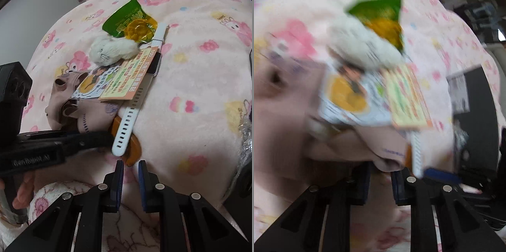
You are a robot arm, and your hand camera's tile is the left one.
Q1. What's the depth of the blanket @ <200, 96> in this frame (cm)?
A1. 10.6 cm.

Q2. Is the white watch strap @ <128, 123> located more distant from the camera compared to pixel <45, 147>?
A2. Yes.

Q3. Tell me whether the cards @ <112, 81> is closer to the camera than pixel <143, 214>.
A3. No.

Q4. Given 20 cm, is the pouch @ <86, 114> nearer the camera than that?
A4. Yes.

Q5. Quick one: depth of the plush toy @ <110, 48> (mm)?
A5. 158 mm.

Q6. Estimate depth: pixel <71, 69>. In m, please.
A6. 0.224 m.

